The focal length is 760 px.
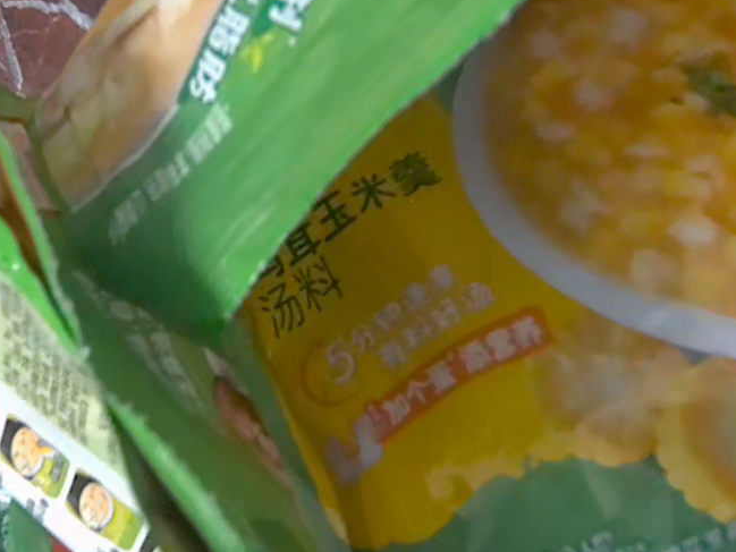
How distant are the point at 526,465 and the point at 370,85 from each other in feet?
0.228

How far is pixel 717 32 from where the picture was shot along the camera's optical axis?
6.57 inches

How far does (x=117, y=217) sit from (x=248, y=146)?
0.023 m

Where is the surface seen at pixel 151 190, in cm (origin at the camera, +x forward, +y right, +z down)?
(10.1, -3.0, -1.1)

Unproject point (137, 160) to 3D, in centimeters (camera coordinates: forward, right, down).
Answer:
(10.4, -3.3, -1.5)

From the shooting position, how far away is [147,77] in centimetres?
10.8

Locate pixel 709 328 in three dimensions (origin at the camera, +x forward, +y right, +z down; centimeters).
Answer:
(13.4, 5.2, 0.8)

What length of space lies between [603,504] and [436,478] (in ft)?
0.083

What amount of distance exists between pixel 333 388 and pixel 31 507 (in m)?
0.069

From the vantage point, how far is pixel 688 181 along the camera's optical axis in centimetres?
14.8

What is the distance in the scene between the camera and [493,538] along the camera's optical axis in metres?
0.129

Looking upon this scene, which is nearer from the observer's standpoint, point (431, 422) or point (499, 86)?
point (431, 422)

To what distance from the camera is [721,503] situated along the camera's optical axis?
0.427 feet

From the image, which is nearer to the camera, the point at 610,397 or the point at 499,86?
the point at 610,397

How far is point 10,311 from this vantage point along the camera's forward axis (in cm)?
11.6

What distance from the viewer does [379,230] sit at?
155mm

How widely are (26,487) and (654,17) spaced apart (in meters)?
0.156

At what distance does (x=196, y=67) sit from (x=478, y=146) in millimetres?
71

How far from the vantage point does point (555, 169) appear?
0.497ft

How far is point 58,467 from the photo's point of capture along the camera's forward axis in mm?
140
